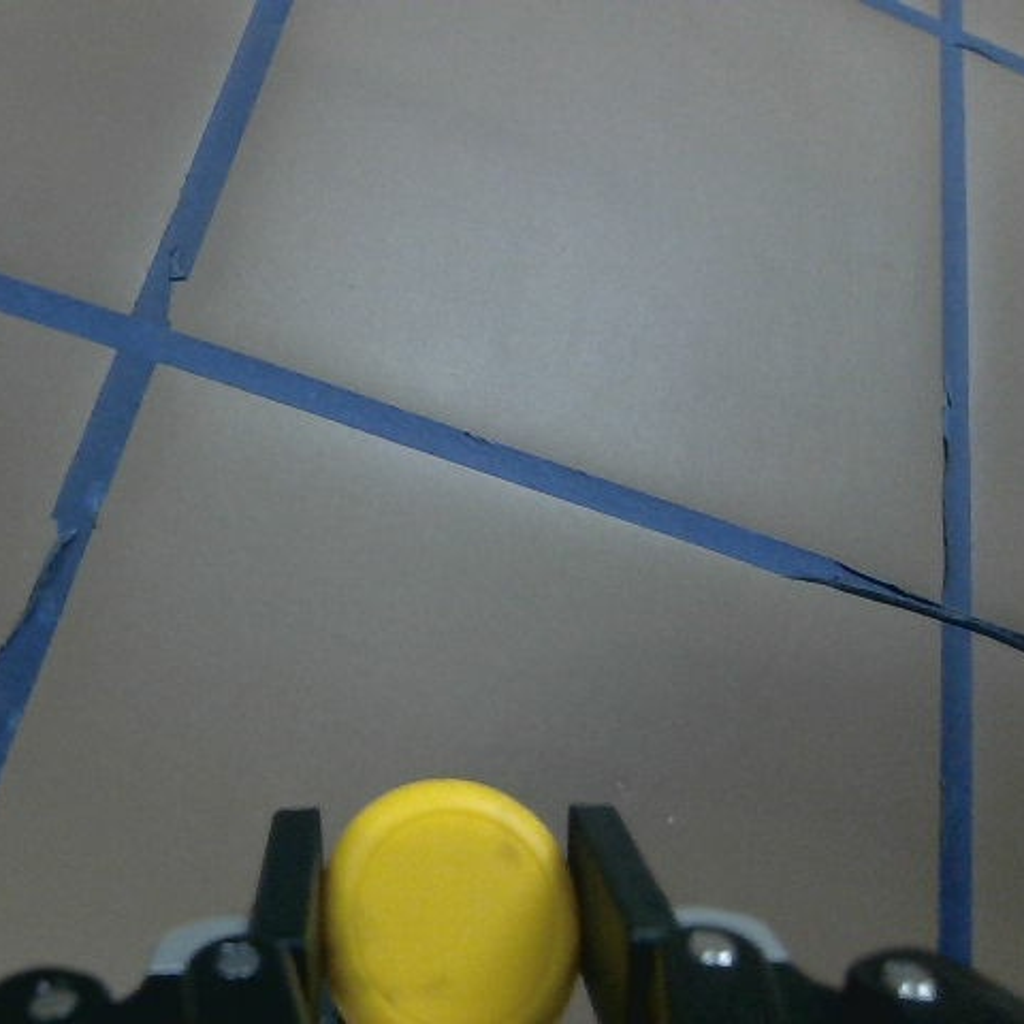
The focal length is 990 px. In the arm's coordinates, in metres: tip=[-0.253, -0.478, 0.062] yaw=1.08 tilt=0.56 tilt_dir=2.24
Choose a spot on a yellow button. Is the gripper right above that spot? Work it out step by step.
Yellow button: at (453, 918)
Spot straight below the gripper: (442, 869)
Error right in the image ≈ -0.005 m
Error up in the image ≈ -0.007 m
Image right, in the arm's axes = (cos(yaw), sin(yaw)) = (cos(1.08), sin(1.08)) = (0.471, 0.882)
Image up, in the arm's axes = (-sin(yaw), cos(yaw)) = (-0.882, 0.471)
Move = error right × image right + error up × image up = -0.005 × (0.471, 0.882) + (-0.007) × (-0.882, 0.471) = (0.004, -0.008) m
New position = tip + move = (-0.253, -0.478) + (0.004, -0.008) = (-0.249, -0.486) m
Distance to move = √(0.004² + (-0.008)²) = 0.009 m
Lined up (within 0.02 m)? 0.009 < 0.02, so yes
